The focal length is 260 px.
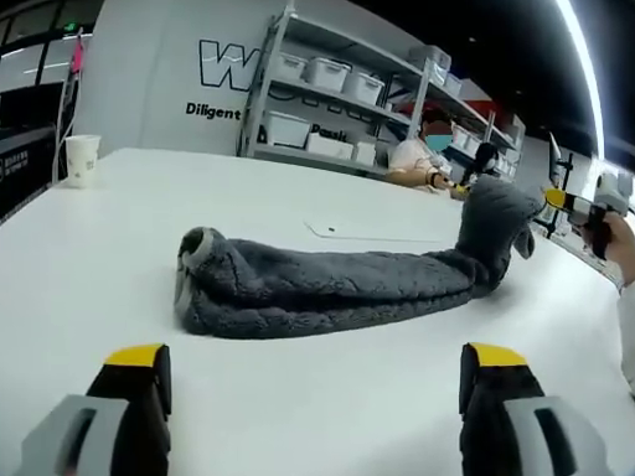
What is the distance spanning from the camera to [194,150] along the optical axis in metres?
2.218

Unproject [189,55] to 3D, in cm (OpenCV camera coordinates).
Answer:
(-117.0, -166.8, 175.1)

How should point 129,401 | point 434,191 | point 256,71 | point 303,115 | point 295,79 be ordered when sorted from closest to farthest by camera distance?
point 129,401 → point 434,191 → point 295,79 → point 256,71 → point 303,115

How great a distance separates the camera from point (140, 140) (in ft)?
6.194

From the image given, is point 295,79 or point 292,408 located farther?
point 295,79

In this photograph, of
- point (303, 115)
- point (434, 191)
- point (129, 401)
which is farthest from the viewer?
point (303, 115)

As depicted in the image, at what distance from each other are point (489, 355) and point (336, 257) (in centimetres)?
16.5

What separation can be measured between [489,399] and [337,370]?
0.363 feet

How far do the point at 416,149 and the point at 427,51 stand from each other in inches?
67.95

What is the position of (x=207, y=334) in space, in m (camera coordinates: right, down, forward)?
(-0.074, 0.066, 0.159)

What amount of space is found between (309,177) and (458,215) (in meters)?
0.580

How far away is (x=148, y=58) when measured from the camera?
5.062ft

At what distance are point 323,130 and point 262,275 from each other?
2.783m

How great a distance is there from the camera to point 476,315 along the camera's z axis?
0.258 m

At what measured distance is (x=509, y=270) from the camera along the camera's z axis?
44.1 centimetres

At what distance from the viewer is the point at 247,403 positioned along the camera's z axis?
0.120 meters

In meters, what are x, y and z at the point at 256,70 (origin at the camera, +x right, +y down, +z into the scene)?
(-0.586, -1.614, 2.100)

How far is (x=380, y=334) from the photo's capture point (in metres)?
0.204

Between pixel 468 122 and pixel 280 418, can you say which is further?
pixel 468 122

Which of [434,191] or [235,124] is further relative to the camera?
[235,124]

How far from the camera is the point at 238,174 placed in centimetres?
62.3

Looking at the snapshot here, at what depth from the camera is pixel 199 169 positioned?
0.585 metres

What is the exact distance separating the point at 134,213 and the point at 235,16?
8.464 feet
